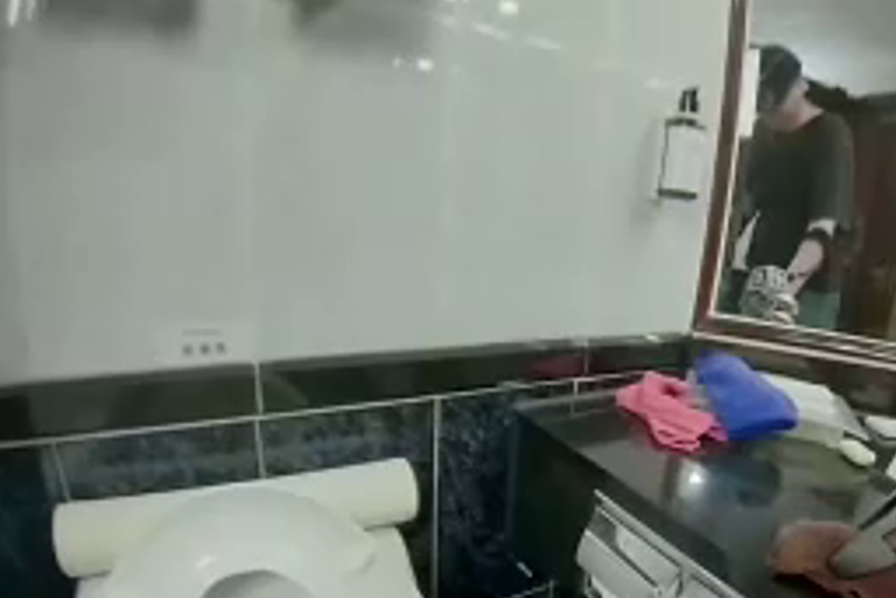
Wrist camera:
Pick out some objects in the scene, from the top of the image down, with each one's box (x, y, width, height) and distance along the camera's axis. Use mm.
1. wall soap dispenser: [654, 87, 60, 116], 707 mm
2. blue cloth: [693, 353, 105, 88], 689 mm
3. pink cloth: [616, 371, 102, 80], 752 mm

